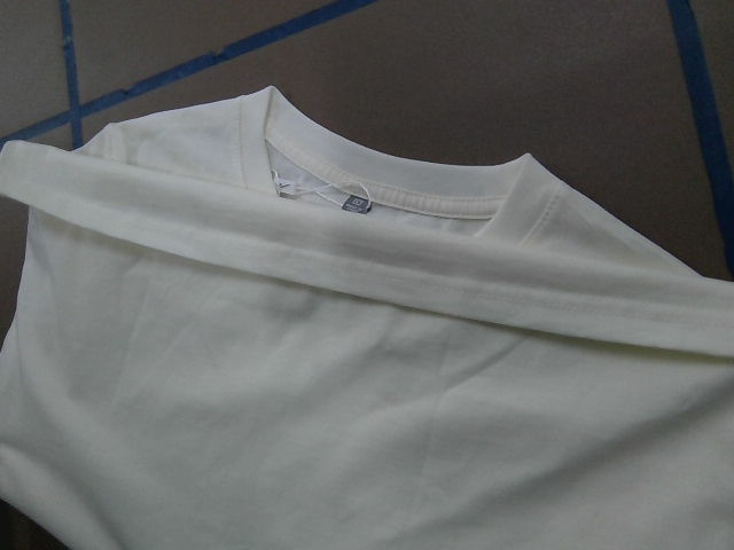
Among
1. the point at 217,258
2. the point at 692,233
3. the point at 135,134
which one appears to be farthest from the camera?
the point at 135,134

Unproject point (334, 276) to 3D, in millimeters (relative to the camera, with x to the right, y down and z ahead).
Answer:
(-19, 2, 300)

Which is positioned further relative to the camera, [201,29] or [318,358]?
[201,29]

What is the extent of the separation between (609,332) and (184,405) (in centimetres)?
25.2

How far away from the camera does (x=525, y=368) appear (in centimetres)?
26.6

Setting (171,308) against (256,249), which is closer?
(256,249)

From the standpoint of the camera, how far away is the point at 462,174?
0.283 m

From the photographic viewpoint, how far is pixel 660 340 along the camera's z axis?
0.798 ft

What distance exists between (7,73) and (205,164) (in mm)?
216

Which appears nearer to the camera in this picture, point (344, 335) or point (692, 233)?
point (692, 233)

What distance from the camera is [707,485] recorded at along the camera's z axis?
233 millimetres

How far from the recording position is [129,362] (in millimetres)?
353

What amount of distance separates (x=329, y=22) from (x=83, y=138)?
0.659ft

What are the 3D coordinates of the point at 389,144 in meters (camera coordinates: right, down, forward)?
(0.012, -0.073, 0.300)

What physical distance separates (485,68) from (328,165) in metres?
0.101

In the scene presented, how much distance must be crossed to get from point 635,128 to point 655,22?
53 millimetres

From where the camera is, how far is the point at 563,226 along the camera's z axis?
0.859ft

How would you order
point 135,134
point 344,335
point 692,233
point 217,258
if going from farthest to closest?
point 135,134 > point 217,258 > point 344,335 > point 692,233

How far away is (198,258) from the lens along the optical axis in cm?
33.7

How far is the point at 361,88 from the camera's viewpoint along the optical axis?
309mm

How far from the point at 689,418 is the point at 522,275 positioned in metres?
0.097

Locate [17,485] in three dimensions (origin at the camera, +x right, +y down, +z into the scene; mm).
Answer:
(-245, 149, 369)

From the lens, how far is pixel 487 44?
28.5 centimetres
